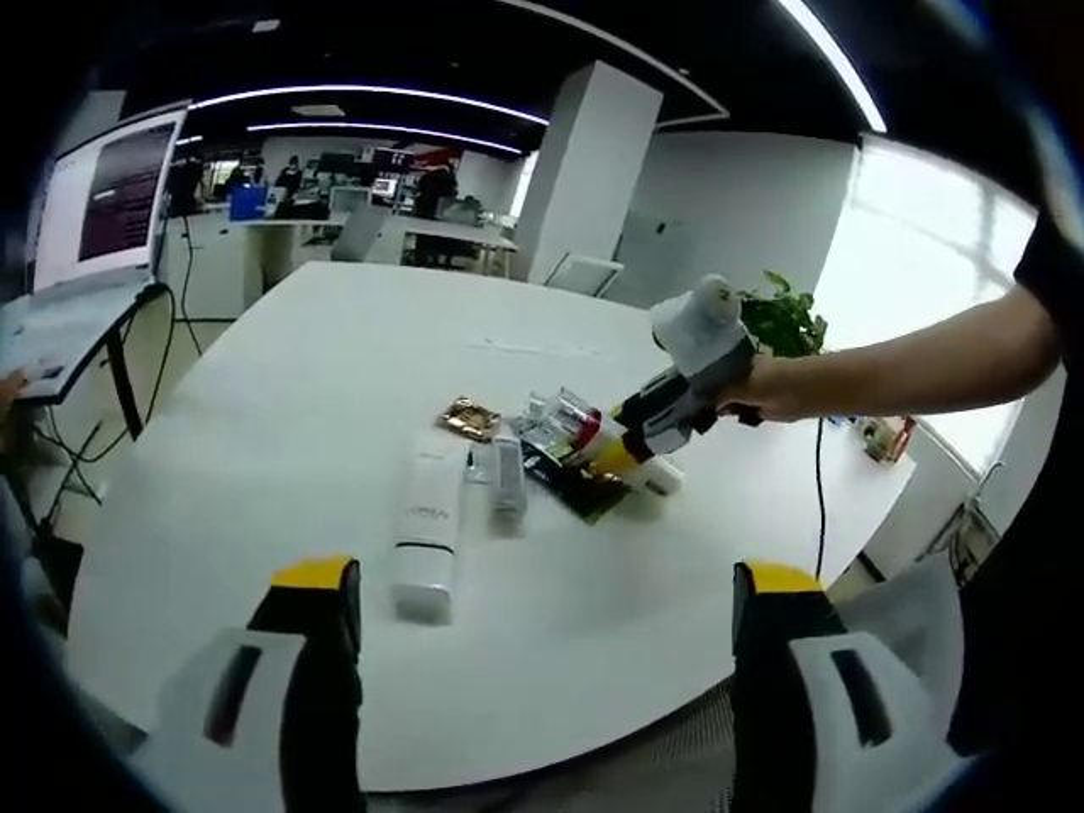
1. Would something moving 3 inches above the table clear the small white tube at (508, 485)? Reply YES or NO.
YES
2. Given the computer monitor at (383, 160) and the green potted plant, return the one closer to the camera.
the green potted plant
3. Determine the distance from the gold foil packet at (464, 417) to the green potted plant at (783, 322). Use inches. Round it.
36 inches
